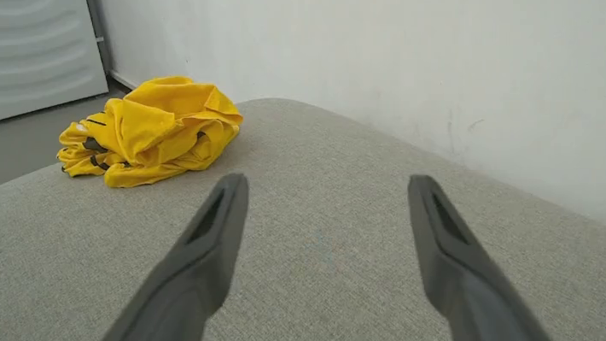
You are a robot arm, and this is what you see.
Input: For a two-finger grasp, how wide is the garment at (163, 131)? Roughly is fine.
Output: It's about 0.09 m across.
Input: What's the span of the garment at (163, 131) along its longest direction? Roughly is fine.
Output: 0.20 m end to end.
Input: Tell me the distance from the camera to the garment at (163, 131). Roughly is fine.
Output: About 0.39 m.
